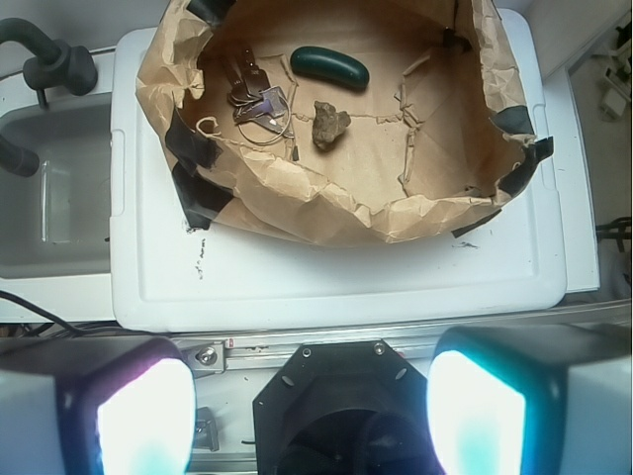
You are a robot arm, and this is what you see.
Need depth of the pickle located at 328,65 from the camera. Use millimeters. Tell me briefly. The camera sees the pickle located at 328,65 at a depth of 297 millimeters.
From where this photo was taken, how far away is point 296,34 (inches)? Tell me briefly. Point 296,34 sits 12.0 inches from the camera.
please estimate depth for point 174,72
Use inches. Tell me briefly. The distance between the lens and point 174,72 is 8.9 inches.
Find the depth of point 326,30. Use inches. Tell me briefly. The distance from the camera to point 326,30 is 12.0 inches.
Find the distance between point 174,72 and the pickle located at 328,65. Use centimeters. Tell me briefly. The real-world distance between point 174,72 and the pickle located at 328,65 is approximately 14.3 centimeters.
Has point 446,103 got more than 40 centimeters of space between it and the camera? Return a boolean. False
